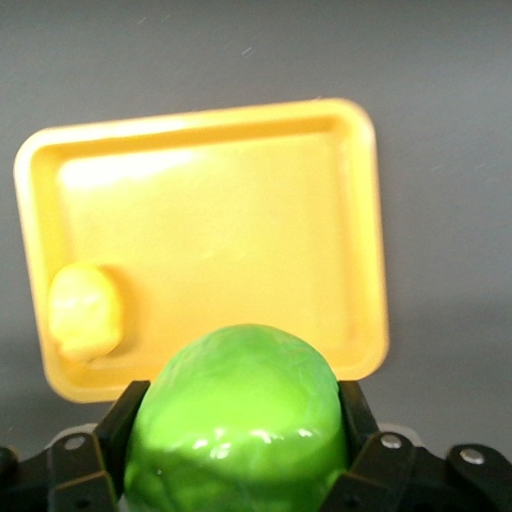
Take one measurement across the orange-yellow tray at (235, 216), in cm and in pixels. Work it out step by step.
Real size ≈ 32.9 cm
Opposite edges: (29, 265), (379, 236)
Size in the image = √((379 − 29)² + (265 − 236)²) = 351 px
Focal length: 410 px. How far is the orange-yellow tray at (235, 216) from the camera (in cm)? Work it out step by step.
Depth = focal length × real size / size in the image = 410 × 32.9 / 351 = 38.4 cm
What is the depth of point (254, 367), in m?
0.132
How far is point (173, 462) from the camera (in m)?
0.116
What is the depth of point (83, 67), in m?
0.394
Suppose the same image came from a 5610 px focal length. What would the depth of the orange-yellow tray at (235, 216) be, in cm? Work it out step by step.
Depth = focal length × real size / size in the image = 5610 × 32.9 / 351 = 525.8 cm
